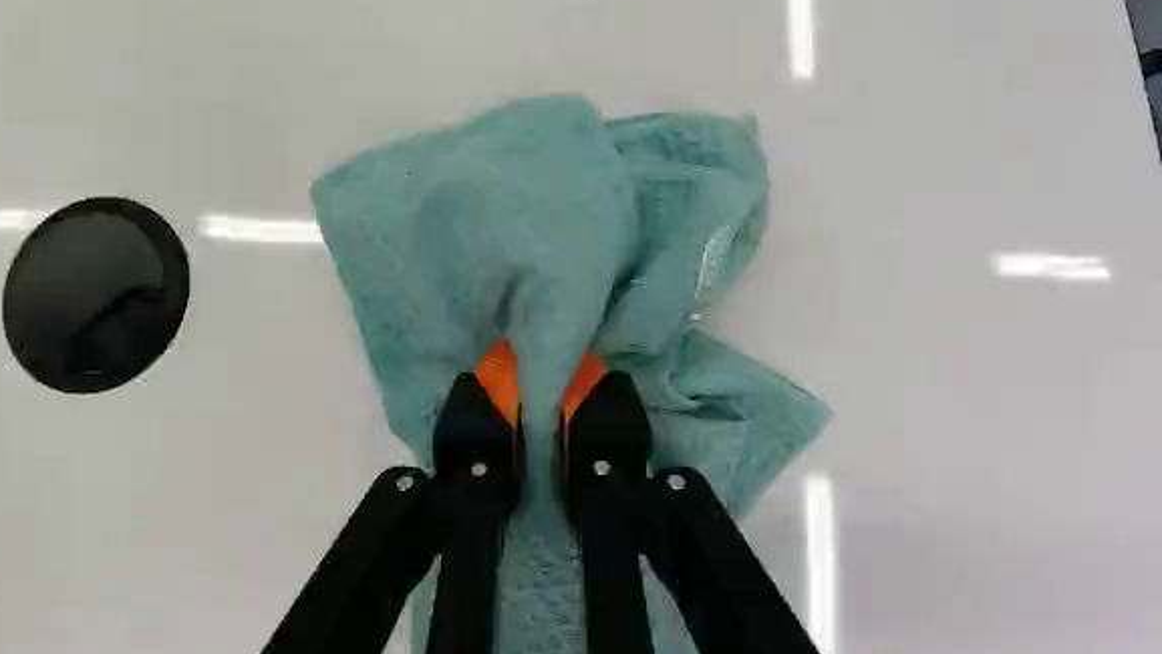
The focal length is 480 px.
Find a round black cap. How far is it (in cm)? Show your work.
Pixel: (97, 294)
Opposite edges: (95, 198), (95, 393)
Span in the image = 393 - 198 = 195 px
Real span ≈ 9.1 cm
Distance = focal length * real span / span in the image = 480 * 9.1 / 195 = 22.4 cm
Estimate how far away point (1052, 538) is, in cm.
19.7
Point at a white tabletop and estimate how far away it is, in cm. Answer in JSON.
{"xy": [176, 542], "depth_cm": 20.2}
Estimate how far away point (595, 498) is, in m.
0.119
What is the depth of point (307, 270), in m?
0.219
